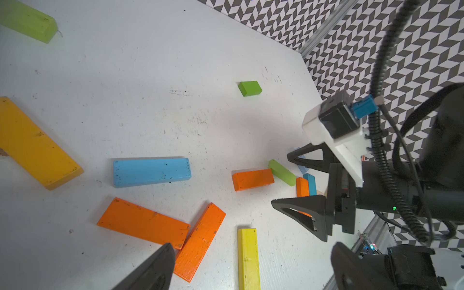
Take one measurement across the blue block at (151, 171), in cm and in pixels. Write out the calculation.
True span ≈ 3.1 cm
Opposite edges: (150, 159), (153, 183)
Span in pixels = sqrt((153 - 150)^2 + (183 - 159)^2) = 24 px
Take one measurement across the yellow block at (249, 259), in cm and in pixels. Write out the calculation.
True span ≈ 3.0 cm
Opposite edges: (238, 259), (258, 259)
Span in pixels = 258 - 238 = 20 px
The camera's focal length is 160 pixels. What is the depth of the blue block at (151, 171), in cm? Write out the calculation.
Distance = focal length * true span / span in pixels = 160 * 3.1 / 24 = 20.7 cm
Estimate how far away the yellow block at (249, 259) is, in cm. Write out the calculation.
Distance = focal length * true span / span in pixels = 160 * 3.0 / 20 = 24.0 cm
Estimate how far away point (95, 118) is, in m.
0.206
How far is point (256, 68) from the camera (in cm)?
49.1
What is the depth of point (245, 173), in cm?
30.4
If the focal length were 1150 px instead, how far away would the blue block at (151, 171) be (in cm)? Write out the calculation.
Distance = focal length * true span / span in pixels = 1150 * 3.1 / 24 = 148.5 cm
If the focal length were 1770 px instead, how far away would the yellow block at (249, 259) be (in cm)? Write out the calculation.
Distance = focal length * true span / span in pixels = 1770 * 3.0 / 20 = 265.5 cm
